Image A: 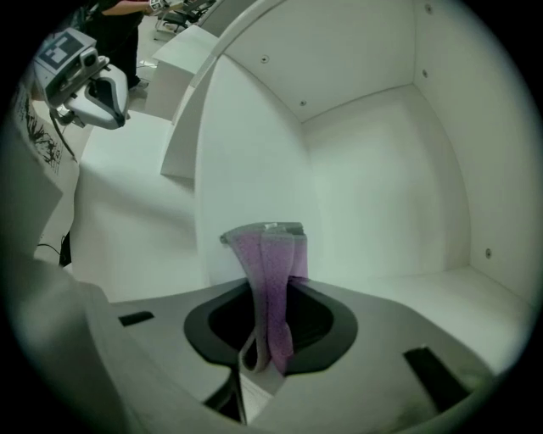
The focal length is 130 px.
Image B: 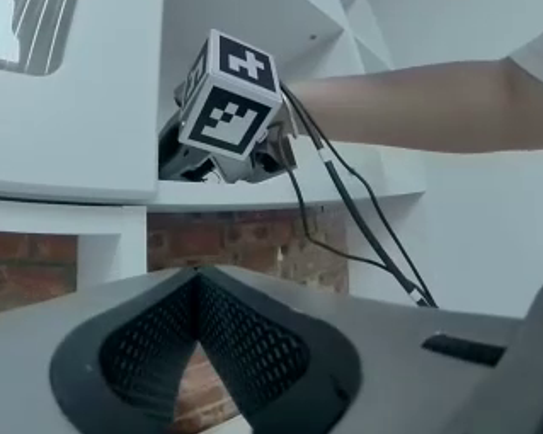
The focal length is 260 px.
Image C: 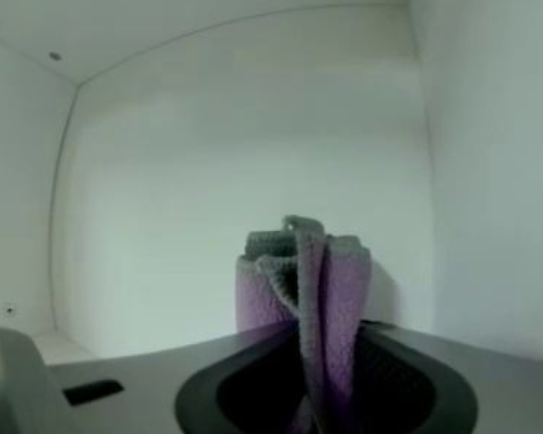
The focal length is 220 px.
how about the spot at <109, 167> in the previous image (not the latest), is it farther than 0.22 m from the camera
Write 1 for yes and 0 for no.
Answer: 0
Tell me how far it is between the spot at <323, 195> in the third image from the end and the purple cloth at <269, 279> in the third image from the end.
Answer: roughly 0.233 m
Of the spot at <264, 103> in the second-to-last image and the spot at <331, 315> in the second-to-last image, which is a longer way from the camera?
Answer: the spot at <264, 103> in the second-to-last image
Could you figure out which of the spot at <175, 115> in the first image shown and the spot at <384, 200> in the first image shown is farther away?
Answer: the spot at <175, 115> in the first image shown
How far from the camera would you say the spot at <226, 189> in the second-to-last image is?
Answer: roughly 0.190 m
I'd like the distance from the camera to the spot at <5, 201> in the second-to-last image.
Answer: roughly 0.084 m
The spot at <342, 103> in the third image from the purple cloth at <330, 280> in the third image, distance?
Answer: roughly 0.106 m
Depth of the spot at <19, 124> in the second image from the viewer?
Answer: roughly 0.076 m
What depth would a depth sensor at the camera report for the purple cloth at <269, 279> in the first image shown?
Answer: roughly 0.092 m
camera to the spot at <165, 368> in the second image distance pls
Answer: roughly 0.091 m
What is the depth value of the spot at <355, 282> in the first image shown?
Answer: roughly 0.221 m
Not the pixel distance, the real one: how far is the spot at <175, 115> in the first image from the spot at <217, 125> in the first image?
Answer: roughly 0.639 m
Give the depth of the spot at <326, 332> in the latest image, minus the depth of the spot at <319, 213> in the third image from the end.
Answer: -0.180 m
